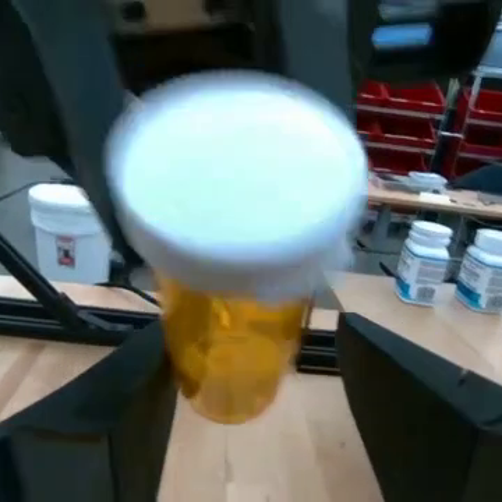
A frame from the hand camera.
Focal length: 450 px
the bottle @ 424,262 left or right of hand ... right
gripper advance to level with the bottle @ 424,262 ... 33.6cm
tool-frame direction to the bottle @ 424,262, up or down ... down
